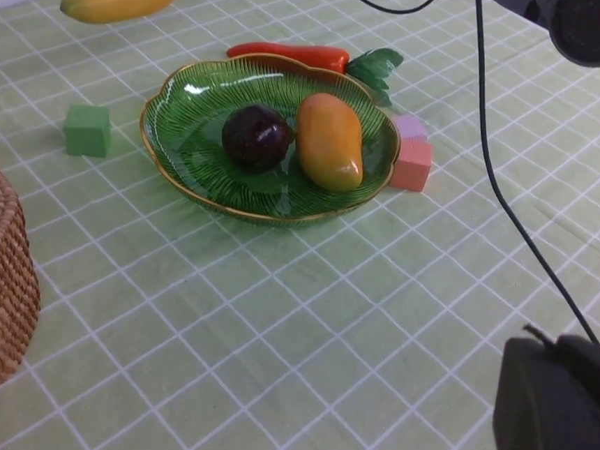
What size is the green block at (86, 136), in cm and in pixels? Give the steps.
Physical size ≈ 4.5 cm
Edges: (85, 155), (89, 105)
Apparent size = sqrt((89 - 85)^2 + (155 - 105)^2) = 50 px
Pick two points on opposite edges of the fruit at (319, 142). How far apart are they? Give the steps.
Physical size ≈ 5.9 cm
Edges: (296, 144), (360, 141)
Apparent size = sqrt((360 - 296)^2 + (144 - 141)^2) = 64 px
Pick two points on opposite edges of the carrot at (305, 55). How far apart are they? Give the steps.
Physical size ≈ 12.9 cm
Edges: (235, 45), (348, 62)
Apparent size = sqrt((348 - 235)^2 + (62 - 45)^2) = 114 px
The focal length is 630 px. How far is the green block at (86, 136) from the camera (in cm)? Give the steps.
Depth = focal length * physical size / apparent size = 630 * 4.5 / 50 = 56.7 cm
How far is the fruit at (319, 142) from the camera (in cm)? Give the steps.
Depth = focal length * physical size / apparent size = 630 * 5.9 / 64 = 58.1 cm
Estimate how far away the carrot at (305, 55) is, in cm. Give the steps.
Depth = focal length * physical size / apparent size = 630 * 12.9 / 114 = 71.3 cm
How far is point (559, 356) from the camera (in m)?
0.104
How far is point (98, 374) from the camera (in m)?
0.427
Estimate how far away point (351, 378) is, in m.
0.453
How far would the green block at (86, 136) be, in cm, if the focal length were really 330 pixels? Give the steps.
Depth = focal length * physical size / apparent size = 330 * 4.5 / 50 = 29.7 cm
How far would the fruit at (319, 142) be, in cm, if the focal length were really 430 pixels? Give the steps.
Depth = focal length * physical size / apparent size = 430 * 5.9 / 64 = 39.6 cm
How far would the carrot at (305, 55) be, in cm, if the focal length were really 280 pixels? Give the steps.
Depth = focal length * physical size / apparent size = 280 * 12.9 / 114 = 31.7 cm
